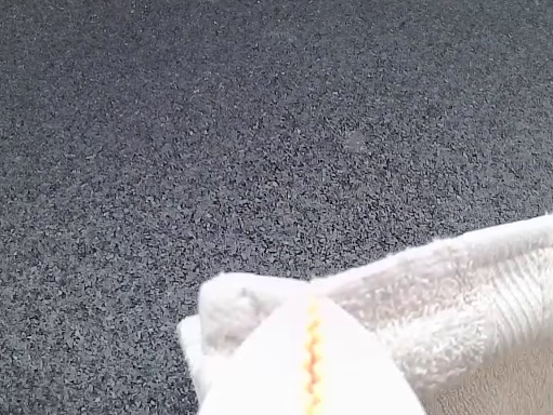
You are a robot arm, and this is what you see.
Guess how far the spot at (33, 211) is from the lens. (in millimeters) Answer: Roughly 262mm.
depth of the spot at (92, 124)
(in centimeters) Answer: Roughly 29.5cm.
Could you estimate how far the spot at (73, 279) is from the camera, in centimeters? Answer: Roughly 24.4cm.
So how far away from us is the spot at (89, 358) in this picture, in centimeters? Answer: Roughly 22.4cm.
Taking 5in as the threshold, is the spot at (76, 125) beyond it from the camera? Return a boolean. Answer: True
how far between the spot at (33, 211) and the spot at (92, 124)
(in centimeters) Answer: Roughly 5.9cm.
